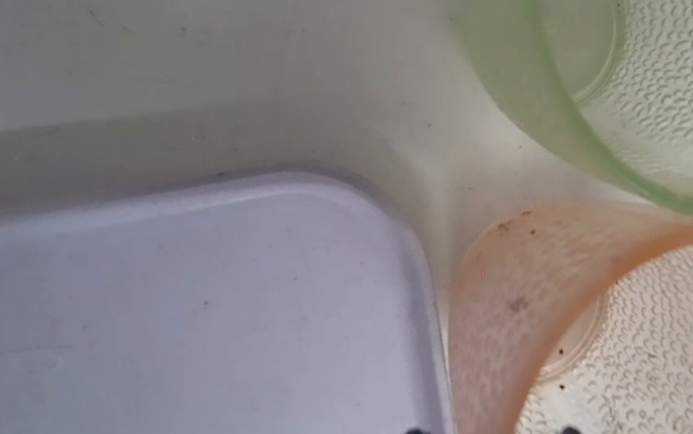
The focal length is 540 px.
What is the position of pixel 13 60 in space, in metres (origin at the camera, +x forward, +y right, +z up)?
(0.140, -0.070, 0.033)

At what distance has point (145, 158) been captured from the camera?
0.473 ft

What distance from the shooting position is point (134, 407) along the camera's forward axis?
154 mm

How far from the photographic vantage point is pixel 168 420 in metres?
0.155

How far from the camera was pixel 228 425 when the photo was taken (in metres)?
0.156

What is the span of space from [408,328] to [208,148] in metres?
0.067

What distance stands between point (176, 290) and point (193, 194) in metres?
0.022

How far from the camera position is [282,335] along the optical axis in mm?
152

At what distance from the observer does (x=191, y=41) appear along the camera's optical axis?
0.460 ft

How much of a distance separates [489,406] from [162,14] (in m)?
0.110

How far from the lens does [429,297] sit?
0.151 m

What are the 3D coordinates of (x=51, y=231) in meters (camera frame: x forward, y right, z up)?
(0.145, -0.063, -0.002)

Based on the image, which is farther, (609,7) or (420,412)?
(420,412)

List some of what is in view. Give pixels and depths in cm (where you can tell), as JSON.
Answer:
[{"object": "lilac tray", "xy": [95, 385], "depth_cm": 15.3}, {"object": "pink glass", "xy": [682, 411]}]

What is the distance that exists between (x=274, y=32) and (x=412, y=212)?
0.182 ft

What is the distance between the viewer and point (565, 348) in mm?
159
